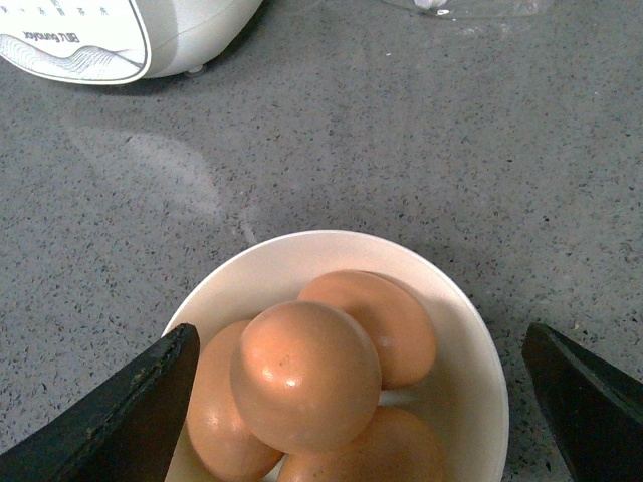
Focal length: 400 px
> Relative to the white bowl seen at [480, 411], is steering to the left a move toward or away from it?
away from
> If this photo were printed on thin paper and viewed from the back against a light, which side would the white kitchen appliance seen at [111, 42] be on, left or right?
right
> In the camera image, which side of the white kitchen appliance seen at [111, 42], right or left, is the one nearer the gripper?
right
